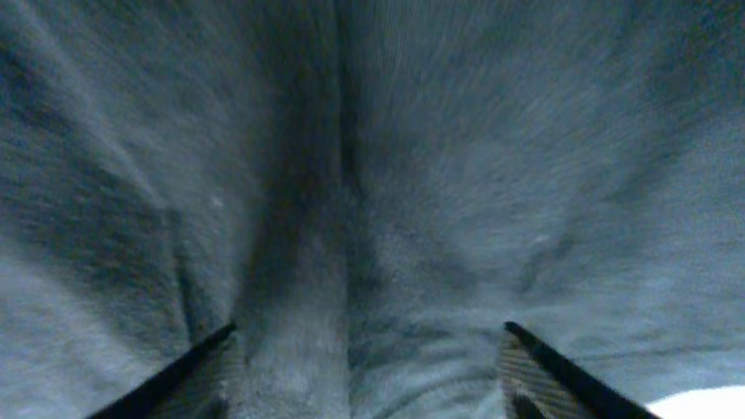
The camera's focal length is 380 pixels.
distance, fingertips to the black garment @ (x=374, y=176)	4.2 centimeters.
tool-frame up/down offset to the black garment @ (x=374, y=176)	4.1 centimeters up.
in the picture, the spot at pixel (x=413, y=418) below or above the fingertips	Below.
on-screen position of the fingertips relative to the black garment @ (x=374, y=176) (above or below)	Below.
